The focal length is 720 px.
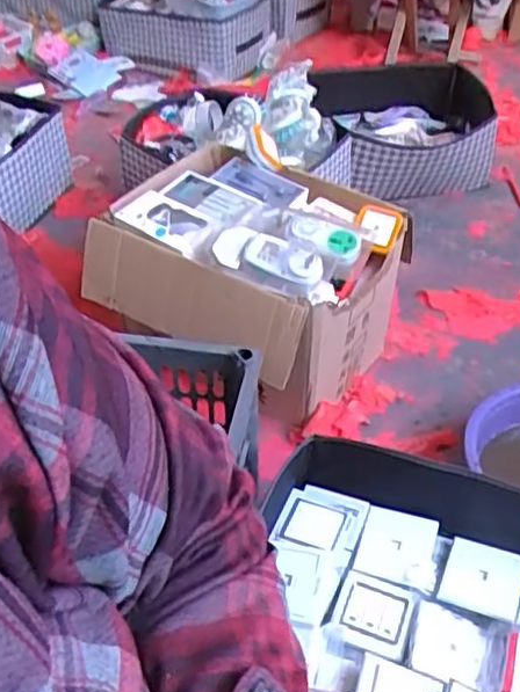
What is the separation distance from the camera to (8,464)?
196 millimetres

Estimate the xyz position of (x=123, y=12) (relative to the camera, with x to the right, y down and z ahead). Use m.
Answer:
(-0.471, -1.153, 2.518)

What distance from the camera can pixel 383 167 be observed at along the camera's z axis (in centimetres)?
168.3

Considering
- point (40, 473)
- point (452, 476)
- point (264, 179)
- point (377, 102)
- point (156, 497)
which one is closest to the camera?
point (40, 473)

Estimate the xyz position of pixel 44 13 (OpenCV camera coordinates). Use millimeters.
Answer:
(-770, -1189, 2605)

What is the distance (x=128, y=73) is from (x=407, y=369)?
1615 mm

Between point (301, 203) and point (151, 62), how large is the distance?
4.923ft

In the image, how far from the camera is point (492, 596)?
80.8 cm

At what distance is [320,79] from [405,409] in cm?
104.5

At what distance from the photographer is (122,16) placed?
2514 millimetres

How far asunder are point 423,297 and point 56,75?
155.7cm

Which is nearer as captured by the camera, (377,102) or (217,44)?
(377,102)

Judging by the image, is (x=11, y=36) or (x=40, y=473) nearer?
(x=40, y=473)

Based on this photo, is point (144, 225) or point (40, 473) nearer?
point (40, 473)

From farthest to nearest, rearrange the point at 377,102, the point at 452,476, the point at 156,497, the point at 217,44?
the point at 217,44
the point at 377,102
the point at 452,476
the point at 156,497

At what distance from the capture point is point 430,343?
1287mm

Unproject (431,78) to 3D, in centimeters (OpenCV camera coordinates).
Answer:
(41.3, -64.6, 175.3)

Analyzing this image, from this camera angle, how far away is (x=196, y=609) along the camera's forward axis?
30.2 cm

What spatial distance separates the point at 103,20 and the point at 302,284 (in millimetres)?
1978

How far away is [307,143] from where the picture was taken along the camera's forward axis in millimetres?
1573

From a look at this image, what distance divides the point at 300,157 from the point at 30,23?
153.7 centimetres

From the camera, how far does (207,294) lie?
102.9 cm

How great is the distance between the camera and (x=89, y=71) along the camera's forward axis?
242.8 centimetres
